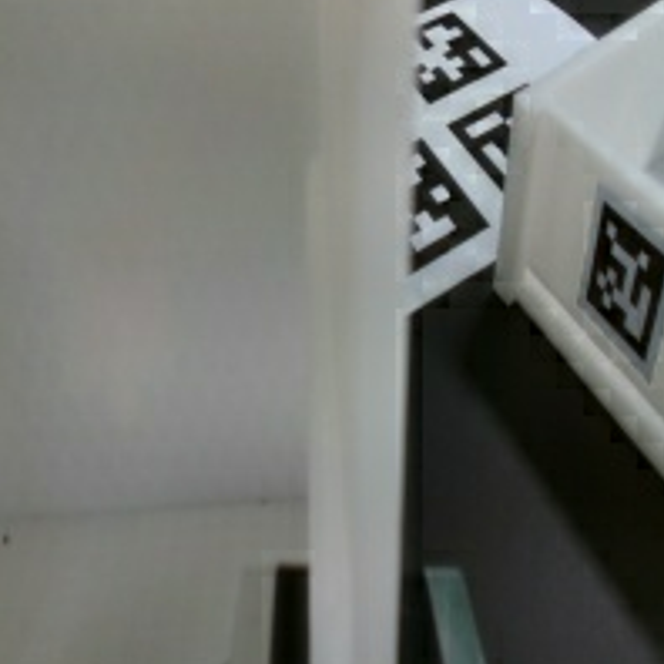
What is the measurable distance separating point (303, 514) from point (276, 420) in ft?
0.054

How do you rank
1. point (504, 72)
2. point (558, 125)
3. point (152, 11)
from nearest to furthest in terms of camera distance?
point (152, 11) → point (558, 125) → point (504, 72)

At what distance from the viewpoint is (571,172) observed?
6.28 inches

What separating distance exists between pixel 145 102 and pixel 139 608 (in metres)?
0.069

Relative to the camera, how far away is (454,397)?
0.562ft

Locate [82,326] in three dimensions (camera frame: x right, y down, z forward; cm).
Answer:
(-6.2, -0.1, 13.0)

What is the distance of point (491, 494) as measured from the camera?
0.153 metres

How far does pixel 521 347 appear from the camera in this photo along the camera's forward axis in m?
0.180

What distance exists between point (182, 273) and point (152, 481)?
36 millimetres

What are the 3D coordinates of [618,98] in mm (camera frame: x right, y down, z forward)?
(101, -46, 190)

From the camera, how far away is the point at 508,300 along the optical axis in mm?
190

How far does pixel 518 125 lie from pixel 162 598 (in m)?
0.131

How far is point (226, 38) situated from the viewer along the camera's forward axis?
0.373 ft

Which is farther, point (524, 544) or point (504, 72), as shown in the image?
point (504, 72)

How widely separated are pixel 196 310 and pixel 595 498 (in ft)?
0.373

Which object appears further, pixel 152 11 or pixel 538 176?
pixel 538 176

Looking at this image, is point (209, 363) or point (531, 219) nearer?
point (209, 363)

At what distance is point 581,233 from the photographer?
161mm

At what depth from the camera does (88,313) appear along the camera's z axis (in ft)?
0.424

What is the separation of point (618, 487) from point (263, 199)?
110 millimetres

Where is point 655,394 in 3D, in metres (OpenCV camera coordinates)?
(0.090, 0.010, 0.150)

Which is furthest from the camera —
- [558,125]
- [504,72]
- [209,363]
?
[504,72]

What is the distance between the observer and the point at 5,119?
116 millimetres
